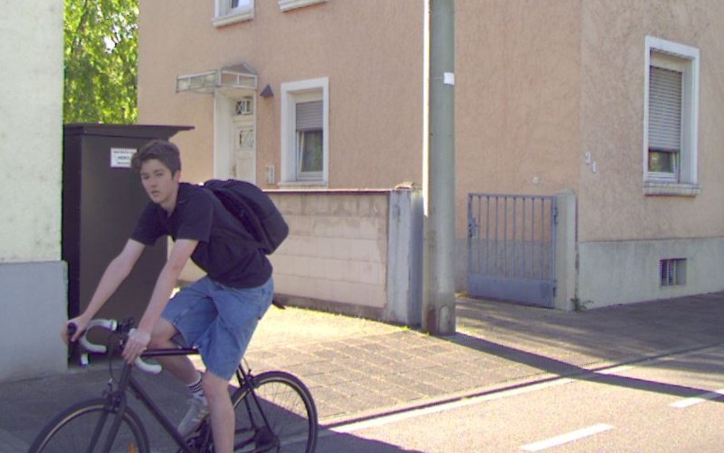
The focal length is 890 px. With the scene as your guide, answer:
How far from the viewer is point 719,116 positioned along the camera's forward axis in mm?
15213

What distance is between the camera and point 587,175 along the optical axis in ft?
41.0

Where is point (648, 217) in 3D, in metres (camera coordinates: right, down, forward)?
(4.21, -0.13, 13.65)

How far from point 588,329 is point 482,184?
3.54 meters

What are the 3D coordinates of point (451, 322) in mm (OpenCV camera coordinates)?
(937, 993, 9738)

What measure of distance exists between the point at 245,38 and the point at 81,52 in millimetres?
11876

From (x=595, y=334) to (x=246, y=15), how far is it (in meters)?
10.1

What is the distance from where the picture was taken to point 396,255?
398 inches

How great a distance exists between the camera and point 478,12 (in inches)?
535

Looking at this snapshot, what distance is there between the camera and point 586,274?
1245 cm

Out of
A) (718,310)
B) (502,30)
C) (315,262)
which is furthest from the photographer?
(502,30)

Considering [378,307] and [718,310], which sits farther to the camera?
[718,310]

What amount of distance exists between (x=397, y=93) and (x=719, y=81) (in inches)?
208

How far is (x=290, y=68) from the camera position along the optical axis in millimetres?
16630

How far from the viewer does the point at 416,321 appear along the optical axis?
10.1m

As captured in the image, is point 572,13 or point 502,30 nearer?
point 572,13

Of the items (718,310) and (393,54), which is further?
(393,54)

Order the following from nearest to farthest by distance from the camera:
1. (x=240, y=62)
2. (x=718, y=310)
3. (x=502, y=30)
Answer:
(x=718, y=310) → (x=502, y=30) → (x=240, y=62)

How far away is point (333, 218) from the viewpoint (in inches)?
428

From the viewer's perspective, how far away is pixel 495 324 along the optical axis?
10.4m

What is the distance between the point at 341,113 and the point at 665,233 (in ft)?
18.4

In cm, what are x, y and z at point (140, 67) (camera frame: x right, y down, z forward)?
(-520, -359, 2048)

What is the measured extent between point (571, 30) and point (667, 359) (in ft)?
16.7
